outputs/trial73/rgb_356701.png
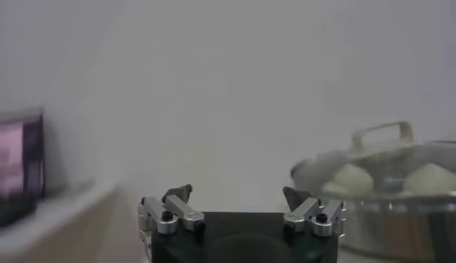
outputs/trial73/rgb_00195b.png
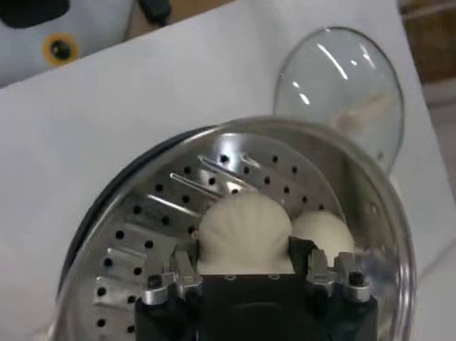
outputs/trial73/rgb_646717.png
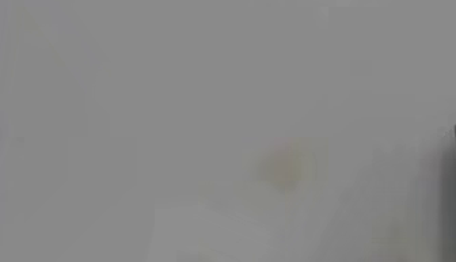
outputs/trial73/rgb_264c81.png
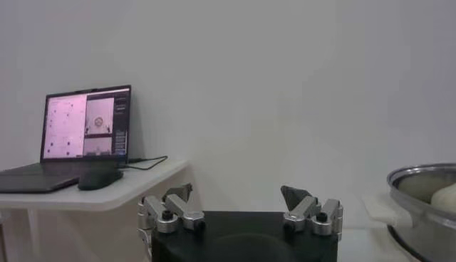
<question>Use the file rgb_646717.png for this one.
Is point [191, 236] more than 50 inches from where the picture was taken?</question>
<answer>No.</answer>
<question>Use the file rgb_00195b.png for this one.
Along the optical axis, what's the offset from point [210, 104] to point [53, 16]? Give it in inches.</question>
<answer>13.5 inches.</answer>
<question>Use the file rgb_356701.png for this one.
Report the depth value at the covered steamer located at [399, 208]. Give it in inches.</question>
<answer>9.8 inches.</answer>
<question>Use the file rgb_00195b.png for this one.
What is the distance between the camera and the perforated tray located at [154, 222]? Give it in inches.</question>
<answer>10.0 inches.</answer>
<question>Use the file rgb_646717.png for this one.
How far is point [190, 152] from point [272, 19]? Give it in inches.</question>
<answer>10.5 inches.</answer>
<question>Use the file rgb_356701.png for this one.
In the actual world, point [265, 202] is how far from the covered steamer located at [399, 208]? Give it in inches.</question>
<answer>19.1 inches.</answer>
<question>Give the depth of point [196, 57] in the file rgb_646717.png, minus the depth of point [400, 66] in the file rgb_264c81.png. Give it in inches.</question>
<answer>6.4 inches.</answer>
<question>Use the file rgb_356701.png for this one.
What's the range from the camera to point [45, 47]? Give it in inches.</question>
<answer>27.1 inches.</answer>
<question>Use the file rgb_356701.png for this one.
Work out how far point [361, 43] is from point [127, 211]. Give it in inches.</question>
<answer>33.2 inches.</answer>
